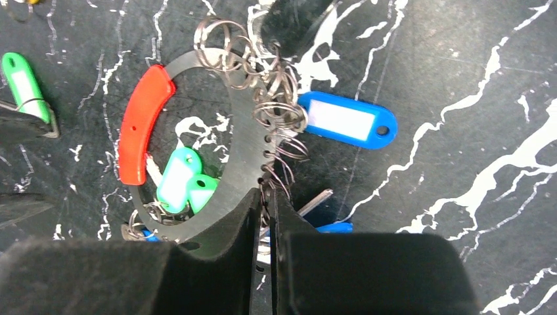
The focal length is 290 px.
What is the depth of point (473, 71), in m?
0.115
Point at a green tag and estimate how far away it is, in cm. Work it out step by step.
Position in the image: (201, 184)
Edges: (187, 184), (209, 199)
Span in pixels = √((209 - 187)² + (199 - 184)²) = 27 px
Physical span ≈ 1.6 cm
Depth = focal length · physical span / span in pixels = 290 · 1.6 / 27 = 17.2 cm
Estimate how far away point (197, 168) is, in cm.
17.0
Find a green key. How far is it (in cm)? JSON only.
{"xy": [16, 68], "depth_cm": 17.6}
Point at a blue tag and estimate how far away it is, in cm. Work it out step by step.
Position in the image: (356, 123)
Edges: (306, 110), (396, 133)
Span in pixels = √((396 - 306)² + (133 - 110)²) = 93 px
Physical span ≈ 4.2 cm
Depth = focal length · physical span / span in pixels = 290 · 4.2 / 93 = 13.1 cm
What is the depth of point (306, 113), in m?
0.135
